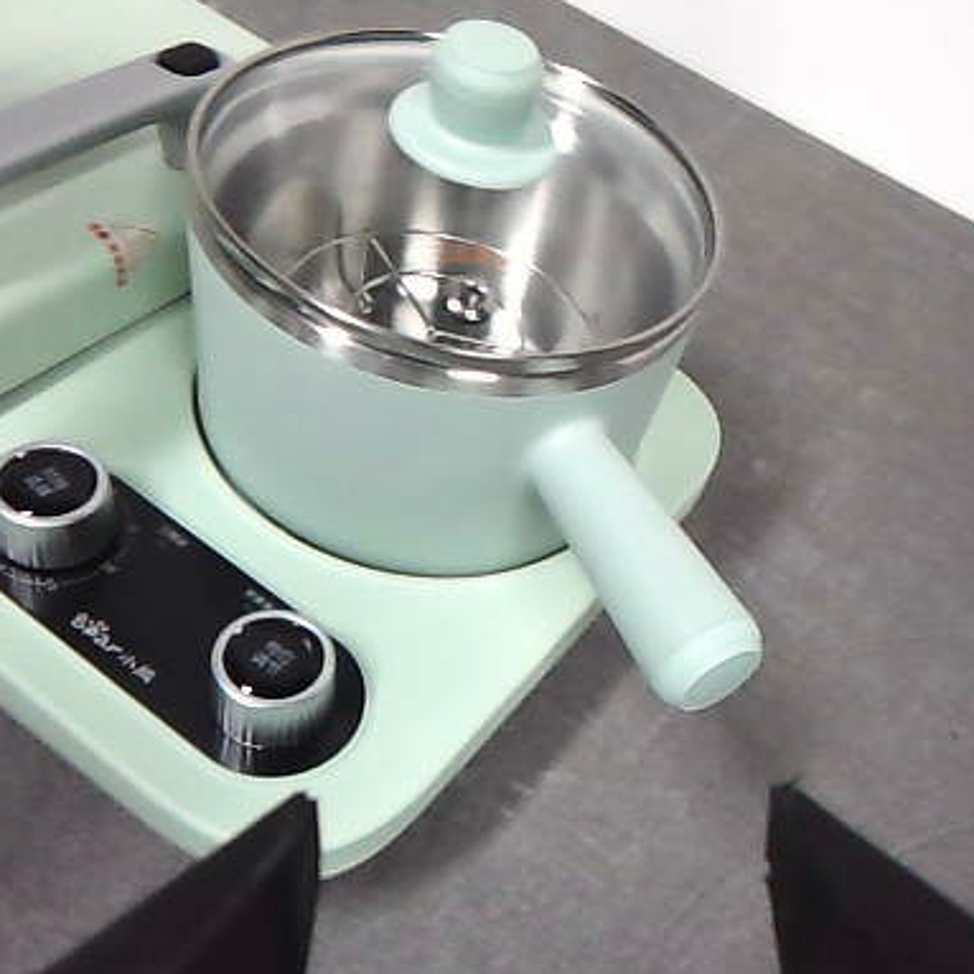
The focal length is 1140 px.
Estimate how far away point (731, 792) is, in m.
0.40
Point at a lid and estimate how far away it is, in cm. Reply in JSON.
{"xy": [377, 169], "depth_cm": 37.3}
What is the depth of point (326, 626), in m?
0.34
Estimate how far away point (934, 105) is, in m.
0.67
